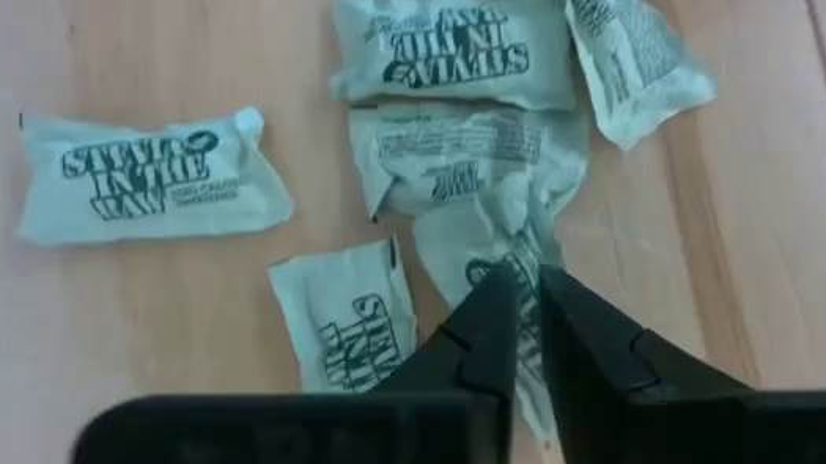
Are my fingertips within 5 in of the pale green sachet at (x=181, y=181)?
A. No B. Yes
B
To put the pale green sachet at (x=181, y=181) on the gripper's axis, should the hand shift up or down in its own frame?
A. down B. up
B
